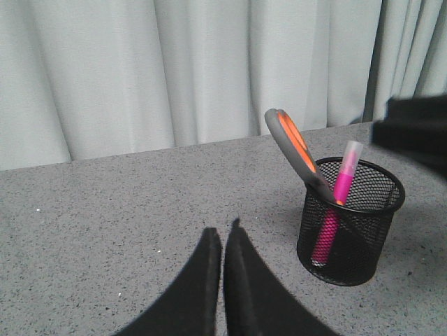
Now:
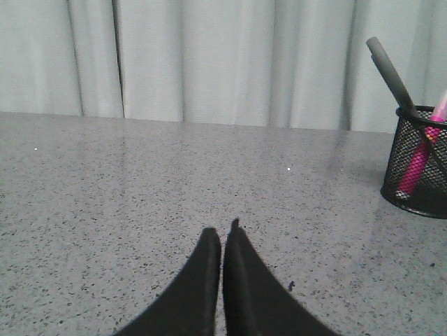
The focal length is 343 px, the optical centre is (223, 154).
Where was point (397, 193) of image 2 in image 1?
[312, 260]
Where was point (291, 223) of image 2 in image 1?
out of view
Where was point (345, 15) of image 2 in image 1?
[240, 16]
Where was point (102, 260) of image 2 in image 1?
out of view
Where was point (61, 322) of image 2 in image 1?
out of view
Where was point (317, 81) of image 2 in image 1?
[220, 92]
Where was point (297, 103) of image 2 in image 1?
[201, 118]
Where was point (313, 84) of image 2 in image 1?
[216, 96]
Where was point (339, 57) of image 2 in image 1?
[240, 62]
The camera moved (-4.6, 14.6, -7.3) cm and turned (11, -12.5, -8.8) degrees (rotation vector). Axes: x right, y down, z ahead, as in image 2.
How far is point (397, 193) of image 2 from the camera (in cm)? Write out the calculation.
Match in image 1: (312, 260)
Lens distortion: small
Without the rotation = (312, 260) rotated by (-11, 12.5, 8.8) degrees = (384, 372)
Disparity in y = 372 - 193 = 179 px
Pixels from centre = 372 - 154 = 218 px
Depth = (focal length * move down - pixels from centre * move ahead) / disparity = (343 * 14.6 - 218 * (-7.3)) / 179 = (5007.8 - (-1591.4)) / 179 = 6599.2 / 179 = 36.9 cm
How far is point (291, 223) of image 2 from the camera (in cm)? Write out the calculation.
Match in image 1: out of view, so can't triangulate
Estimated depth ≈ 32.2 cm
